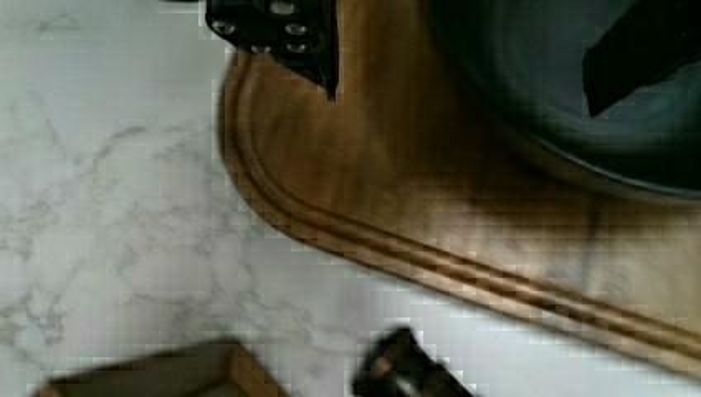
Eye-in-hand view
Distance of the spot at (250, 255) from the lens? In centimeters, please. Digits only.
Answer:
22.7
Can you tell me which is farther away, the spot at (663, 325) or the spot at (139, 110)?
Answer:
spot at (139, 110)
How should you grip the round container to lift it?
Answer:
Pinch its rim firmly and keep it level
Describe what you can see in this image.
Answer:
A dark, round pot-like container sits on a wooden board with a grooved edge, on a white marbled surface, with part of a wooden box and a small black object near the bottom and black gripper fingers at the top.
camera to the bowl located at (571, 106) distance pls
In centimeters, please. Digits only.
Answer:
21.7
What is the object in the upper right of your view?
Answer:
A dark round bowl or pot
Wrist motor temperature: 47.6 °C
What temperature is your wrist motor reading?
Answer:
47.6 °C
